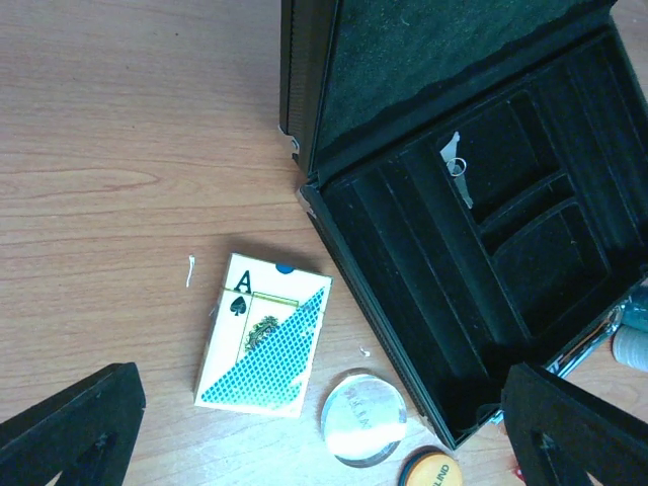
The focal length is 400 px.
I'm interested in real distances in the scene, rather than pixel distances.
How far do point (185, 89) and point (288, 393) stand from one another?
19.8 centimetres

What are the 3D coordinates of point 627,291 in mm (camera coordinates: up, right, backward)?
(-36, 244, -312)

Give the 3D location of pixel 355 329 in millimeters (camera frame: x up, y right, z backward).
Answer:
(-59, 25, -277)

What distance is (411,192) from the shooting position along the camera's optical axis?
0.271m

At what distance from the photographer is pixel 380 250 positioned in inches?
10.64

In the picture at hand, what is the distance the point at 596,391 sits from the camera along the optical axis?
1.137 ft

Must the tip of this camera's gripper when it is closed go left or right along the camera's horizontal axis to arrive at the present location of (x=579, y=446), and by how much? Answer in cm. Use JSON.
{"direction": "right", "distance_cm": 4.5}

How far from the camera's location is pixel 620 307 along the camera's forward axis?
12.86 inches

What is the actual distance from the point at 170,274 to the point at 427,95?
7.65 inches

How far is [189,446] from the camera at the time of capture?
0.792 feet

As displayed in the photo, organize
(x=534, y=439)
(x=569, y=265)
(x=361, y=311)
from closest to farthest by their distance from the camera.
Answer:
(x=534, y=439) → (x=361, y=311) → (x=569, y=265)

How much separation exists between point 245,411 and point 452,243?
7.05 inches

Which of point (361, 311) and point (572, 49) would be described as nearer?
point (361, 311)

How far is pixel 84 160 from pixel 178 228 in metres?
0.065

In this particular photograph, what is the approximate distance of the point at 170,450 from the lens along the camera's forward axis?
0.781 ft

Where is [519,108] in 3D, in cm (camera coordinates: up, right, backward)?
(10.7, 15.7, -30.8)

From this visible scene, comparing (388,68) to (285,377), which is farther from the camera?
(285,377)

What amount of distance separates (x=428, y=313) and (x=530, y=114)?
0.575 ft

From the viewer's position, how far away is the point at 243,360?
232 millimetres

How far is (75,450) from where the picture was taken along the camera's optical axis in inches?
2.79

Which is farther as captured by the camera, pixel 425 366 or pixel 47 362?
pixel 425 366

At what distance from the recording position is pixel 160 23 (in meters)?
0.241

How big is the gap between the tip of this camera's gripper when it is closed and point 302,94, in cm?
13.5

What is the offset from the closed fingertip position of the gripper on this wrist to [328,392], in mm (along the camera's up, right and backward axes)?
(-66, 5, -175)

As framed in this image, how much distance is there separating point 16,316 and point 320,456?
203 mm

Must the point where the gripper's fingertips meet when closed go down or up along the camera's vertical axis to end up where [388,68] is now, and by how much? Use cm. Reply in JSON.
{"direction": "up", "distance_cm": 12.6}

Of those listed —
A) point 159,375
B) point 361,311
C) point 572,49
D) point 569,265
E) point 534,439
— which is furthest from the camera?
point 569,265
